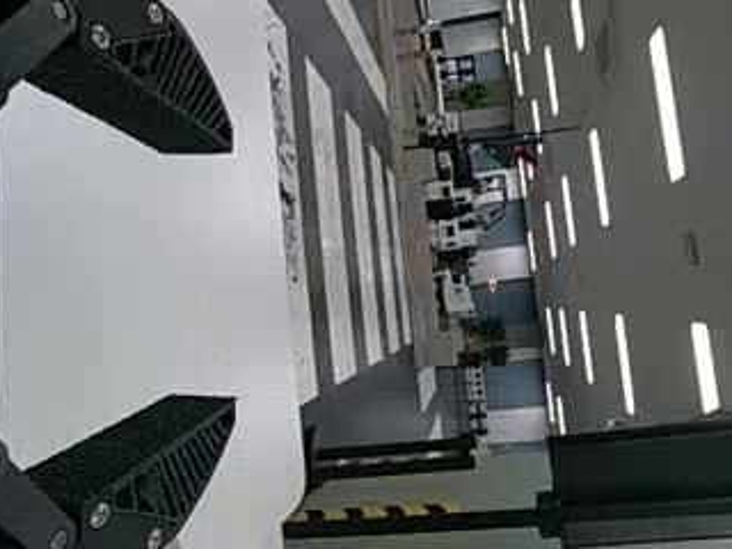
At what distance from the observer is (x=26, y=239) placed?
0.324 metres

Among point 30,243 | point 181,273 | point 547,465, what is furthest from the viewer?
point 547,465

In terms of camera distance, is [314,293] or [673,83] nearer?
[314,293]

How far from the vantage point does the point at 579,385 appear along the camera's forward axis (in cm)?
901.4

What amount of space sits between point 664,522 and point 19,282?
1725mm

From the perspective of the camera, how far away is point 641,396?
5.404 metres

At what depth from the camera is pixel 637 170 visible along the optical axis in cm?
480.4

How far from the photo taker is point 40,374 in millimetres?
322

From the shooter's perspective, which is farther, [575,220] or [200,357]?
[575,220]

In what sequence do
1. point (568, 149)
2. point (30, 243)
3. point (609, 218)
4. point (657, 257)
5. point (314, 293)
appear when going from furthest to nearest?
point (568, 149) > point (609, 218) > point (657, 257) > point (314, 293) > point (30, 243)

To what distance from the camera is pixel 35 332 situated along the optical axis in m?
0.322

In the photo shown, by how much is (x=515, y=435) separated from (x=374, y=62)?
11.539 metres

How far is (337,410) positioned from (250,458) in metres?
2.797

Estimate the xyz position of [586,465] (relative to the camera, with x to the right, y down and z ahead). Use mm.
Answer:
(679, 588, 1467)

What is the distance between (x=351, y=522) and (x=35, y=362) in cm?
140.7

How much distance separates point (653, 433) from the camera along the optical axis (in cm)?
146.2

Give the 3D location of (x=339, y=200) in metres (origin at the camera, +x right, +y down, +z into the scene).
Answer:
(-0.191, -0.572, 3.848)

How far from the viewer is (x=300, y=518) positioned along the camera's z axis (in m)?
2.390

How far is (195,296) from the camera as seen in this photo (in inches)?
19.30

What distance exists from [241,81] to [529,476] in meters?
2.507

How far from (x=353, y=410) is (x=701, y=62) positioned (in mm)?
3489

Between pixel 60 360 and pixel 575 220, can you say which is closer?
pixel 60 360

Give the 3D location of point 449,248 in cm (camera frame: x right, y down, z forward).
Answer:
(165.2, -51.9, 964.2)
